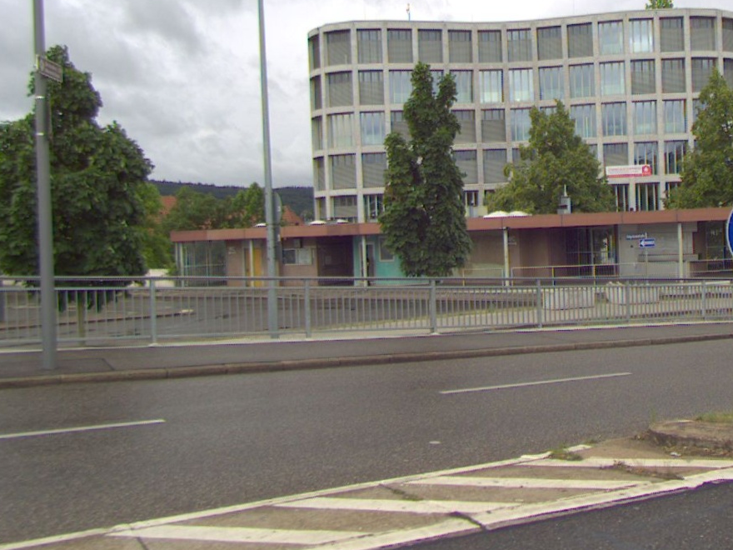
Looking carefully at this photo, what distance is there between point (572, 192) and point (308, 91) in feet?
131

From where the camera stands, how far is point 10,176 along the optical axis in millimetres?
12999

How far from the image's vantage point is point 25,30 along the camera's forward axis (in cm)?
1045

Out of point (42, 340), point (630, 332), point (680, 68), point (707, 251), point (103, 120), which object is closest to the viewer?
point (42, 340)

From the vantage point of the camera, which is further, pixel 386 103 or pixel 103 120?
pixel 386 103

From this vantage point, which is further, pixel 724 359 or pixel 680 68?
pixel 680 68

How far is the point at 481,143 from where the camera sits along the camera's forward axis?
74.9 meters

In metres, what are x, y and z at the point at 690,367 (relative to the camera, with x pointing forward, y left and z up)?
(10.12, -4.13, -1.16)

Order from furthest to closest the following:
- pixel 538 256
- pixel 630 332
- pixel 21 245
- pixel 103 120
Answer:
pixel 538 256 > pixel 630 332 > pixel 103 120 > pixel 21 245

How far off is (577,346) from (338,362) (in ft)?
13.6

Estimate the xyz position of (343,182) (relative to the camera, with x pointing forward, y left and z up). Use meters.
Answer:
(74.93, 1.94, 8.04)

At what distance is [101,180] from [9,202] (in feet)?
4.21

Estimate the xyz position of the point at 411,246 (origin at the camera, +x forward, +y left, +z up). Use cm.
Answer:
(1577, -88, 54)

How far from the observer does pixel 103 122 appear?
13.8 metres

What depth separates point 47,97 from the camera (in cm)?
1315

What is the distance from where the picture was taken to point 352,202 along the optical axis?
2970 inches

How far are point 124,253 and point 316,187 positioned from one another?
63.9 m

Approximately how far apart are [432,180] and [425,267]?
64.6 inches

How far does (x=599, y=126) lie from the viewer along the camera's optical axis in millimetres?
72996

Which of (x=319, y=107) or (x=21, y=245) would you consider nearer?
(x=21, y=245)

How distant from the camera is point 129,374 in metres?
10.6

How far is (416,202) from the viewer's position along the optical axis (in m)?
16.8

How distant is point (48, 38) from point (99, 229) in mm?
3057
